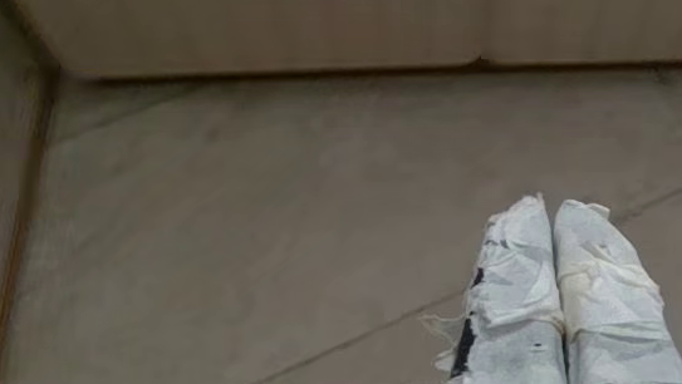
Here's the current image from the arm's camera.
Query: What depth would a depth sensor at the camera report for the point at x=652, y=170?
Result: The camera is 81.4 centimeters from the point at x=652, y=170.
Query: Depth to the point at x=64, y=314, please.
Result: I'd estimate 80.6 centimeters.
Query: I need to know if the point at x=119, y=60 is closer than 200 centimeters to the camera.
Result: Yes.
